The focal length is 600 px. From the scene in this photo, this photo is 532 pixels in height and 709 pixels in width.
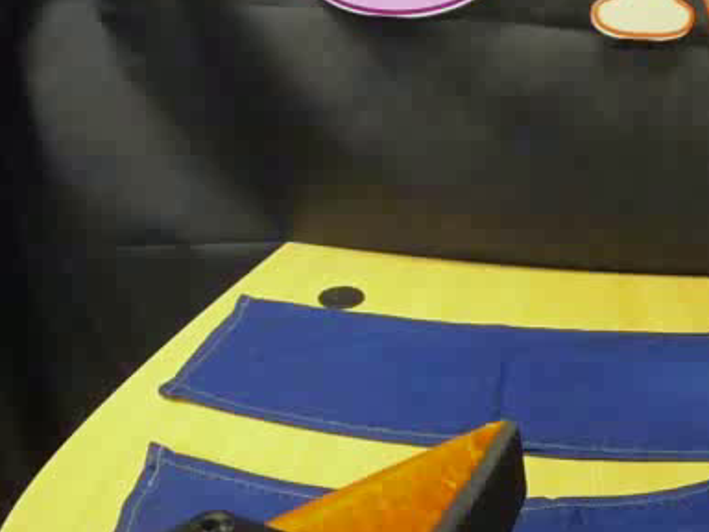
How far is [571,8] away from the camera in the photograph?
1.661ft

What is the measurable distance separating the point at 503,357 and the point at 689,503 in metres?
0.238

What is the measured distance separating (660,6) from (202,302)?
728 mm

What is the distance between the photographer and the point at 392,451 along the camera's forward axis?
435 millimetres

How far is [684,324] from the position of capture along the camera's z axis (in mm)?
523

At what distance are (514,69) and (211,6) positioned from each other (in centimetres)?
39.5

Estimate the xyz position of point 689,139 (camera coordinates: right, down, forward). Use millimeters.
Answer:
(342, -150, 525)

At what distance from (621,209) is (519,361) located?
237 millimetres

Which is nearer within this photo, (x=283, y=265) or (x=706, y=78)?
(x=706, y=78)

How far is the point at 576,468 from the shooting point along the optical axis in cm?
38.2

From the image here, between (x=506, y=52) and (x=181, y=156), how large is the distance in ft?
1.496

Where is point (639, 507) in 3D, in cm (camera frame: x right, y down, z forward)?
(16.2, 18.6, 32.8)

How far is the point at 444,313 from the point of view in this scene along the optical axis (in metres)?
0.615

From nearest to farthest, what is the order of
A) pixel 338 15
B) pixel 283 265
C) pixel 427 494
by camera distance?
pixel 427 494
pixel 338 15
pixel 283 265

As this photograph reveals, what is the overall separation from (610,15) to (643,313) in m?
0.354

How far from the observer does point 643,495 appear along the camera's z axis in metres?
0.338

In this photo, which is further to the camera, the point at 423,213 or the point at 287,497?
the point at 423,213

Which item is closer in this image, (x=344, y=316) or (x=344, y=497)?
(x=344, y=497)

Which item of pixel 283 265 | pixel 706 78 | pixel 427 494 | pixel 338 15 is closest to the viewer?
pixel 427 494

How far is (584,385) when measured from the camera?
46.7cm

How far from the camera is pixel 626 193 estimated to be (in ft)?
1.913

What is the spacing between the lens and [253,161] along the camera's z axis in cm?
74.5

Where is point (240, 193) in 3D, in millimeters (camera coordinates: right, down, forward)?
(-156, -98, 775)
